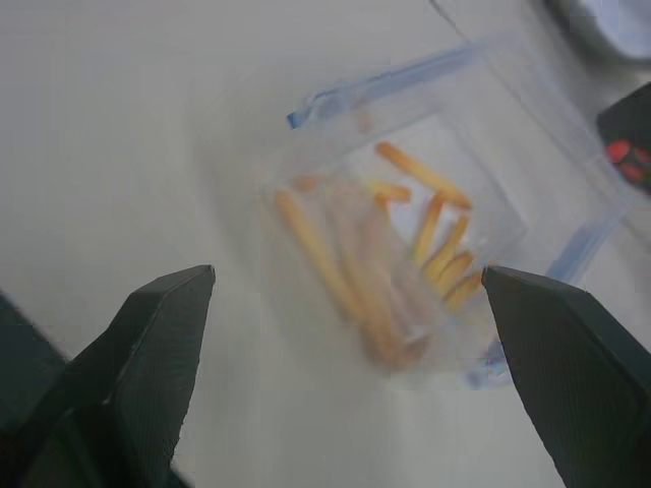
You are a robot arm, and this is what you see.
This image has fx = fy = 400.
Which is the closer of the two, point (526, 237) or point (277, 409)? Point (277, 409)
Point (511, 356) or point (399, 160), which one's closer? Point (511, 356)
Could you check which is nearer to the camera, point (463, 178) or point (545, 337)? Point (545, 337)
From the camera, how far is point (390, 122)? About 0.236 m
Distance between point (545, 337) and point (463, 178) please About 0.188 m
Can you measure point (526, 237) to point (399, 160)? About 0.102 m
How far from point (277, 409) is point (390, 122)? About 0.168 m
